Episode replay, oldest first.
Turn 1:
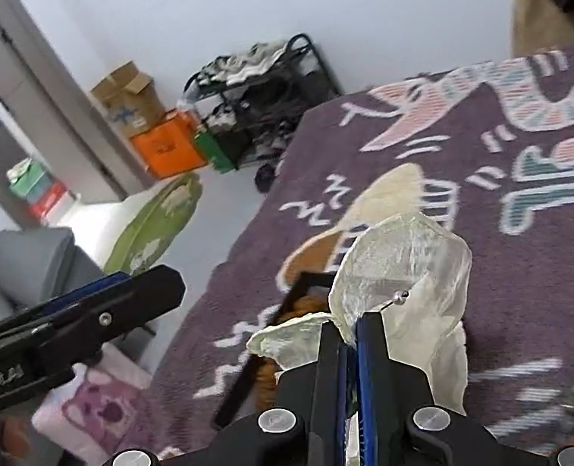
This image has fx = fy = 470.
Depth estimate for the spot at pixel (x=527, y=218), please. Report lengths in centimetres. 29.9 cm
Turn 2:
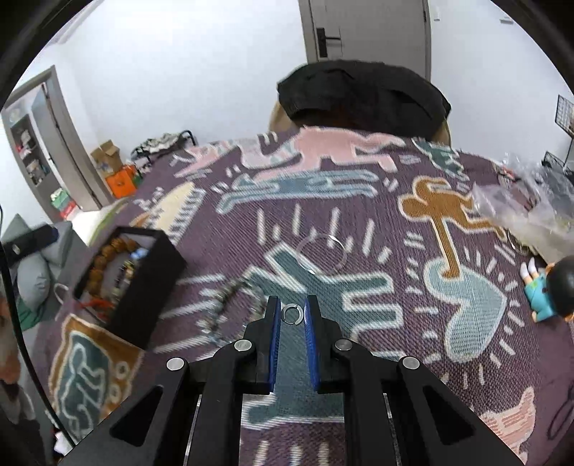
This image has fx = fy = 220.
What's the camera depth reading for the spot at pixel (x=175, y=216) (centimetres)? 30.5 cm
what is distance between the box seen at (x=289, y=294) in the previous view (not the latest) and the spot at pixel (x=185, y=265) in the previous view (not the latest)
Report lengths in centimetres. 172.0 cm
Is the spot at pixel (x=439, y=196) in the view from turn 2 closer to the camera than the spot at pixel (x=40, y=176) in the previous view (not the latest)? yep
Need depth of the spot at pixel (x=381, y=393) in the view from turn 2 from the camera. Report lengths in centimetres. 5.3 cm
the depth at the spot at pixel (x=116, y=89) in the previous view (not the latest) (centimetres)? 236.2 cm
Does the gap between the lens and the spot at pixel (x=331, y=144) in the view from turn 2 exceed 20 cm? yep
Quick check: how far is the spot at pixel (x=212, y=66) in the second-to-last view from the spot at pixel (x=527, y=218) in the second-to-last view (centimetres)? 184.5 cm
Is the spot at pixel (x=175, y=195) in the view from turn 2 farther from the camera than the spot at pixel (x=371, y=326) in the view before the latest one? yep
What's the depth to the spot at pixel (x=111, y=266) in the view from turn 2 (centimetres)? 20.0 cm
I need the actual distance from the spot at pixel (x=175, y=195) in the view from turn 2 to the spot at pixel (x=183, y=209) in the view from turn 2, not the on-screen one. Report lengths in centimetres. 5.5 cm
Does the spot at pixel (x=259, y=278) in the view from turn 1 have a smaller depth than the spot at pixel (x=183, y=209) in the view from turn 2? nope
